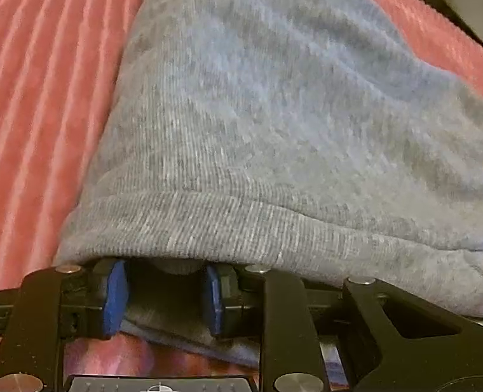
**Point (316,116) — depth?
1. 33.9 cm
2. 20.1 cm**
2

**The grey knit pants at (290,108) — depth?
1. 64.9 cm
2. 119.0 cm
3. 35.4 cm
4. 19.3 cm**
4

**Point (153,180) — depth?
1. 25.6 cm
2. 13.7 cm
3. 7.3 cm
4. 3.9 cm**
2

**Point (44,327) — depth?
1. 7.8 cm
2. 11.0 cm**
1

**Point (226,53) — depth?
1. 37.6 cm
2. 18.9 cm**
2

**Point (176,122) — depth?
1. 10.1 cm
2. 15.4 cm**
2

